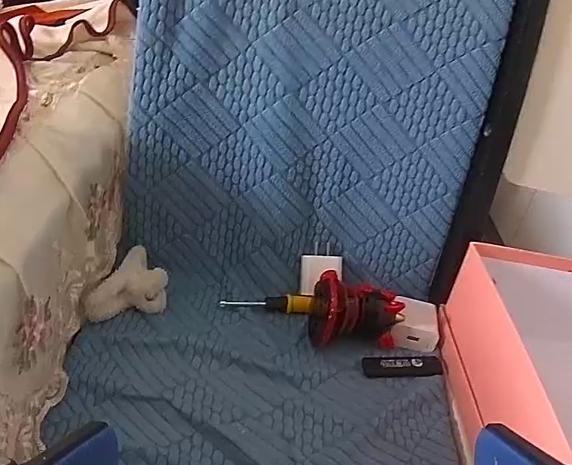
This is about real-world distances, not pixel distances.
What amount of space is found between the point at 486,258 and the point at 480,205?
0.187 feet

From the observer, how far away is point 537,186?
58.1cm

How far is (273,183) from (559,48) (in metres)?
0.339

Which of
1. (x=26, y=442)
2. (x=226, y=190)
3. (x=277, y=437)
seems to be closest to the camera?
(x=26, y=442)

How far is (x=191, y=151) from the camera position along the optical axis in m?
0.600

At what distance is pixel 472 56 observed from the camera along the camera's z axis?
53.0 cm

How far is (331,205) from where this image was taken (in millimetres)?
623

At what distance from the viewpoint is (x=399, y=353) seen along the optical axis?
0.587 m

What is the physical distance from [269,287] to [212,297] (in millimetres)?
68

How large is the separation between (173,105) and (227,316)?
0.228 metres

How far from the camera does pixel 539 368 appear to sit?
0.594m

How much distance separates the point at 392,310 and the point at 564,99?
0.295 metres

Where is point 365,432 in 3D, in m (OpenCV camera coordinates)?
(0.072, 0.178, 0.483)

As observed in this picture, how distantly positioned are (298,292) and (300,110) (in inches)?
8.18

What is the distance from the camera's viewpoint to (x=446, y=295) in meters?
0.631

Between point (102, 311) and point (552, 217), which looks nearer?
point (102, 311)

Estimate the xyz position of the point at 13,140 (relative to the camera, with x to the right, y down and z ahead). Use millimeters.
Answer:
(-255, -92, 487)

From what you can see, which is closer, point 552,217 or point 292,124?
point 292,124

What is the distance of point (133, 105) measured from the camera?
0.571 m

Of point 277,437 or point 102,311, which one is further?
point 102,311

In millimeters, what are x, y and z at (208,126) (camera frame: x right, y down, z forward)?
(-81, -113, 587)

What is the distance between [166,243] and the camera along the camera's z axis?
643mm

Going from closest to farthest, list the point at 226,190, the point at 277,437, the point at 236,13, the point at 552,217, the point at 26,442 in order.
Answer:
1. the point at 26,442
2. the point at 277,437
3. the point at 236,13
4. the point at 226,190
5. the point at 552,217
